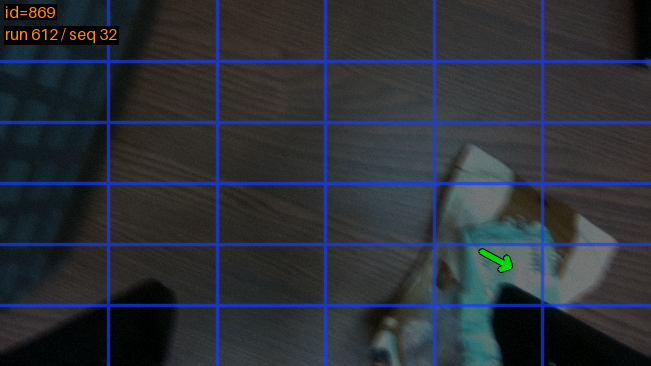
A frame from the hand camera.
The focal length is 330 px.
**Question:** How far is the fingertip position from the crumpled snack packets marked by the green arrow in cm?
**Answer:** About 19.6 centimeters.

